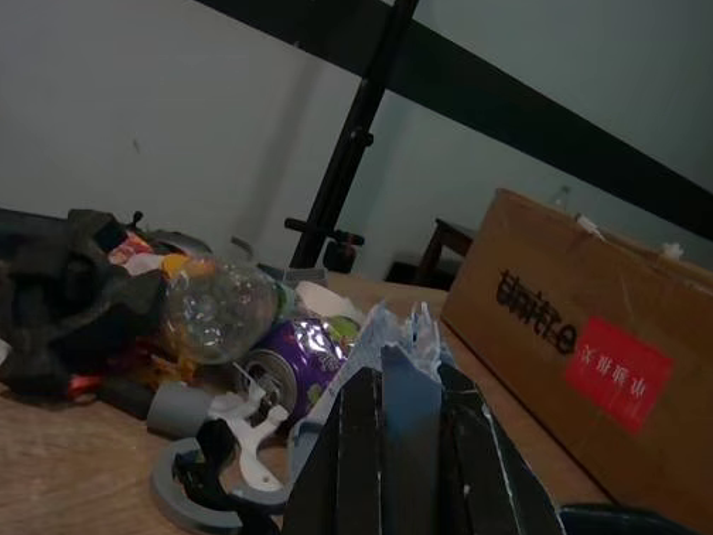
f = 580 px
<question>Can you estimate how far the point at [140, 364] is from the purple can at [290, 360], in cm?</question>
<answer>Roughly 9.7 centimetres.</answer>
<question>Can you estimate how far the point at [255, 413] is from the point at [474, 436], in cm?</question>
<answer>Roughly 28.9 centimetres.</answer>
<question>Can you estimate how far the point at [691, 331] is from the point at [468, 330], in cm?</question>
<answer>Roughly 26.9 centimetres.</answer>
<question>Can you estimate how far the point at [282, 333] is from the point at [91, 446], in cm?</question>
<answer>Roughly 13.5 centimetres.</answer>
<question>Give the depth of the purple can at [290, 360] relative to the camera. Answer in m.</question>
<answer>About 0.357 metres.</answer>
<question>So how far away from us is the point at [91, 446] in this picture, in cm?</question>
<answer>The camera is 28.5 centimetres from the point at [91, 446].</answer>
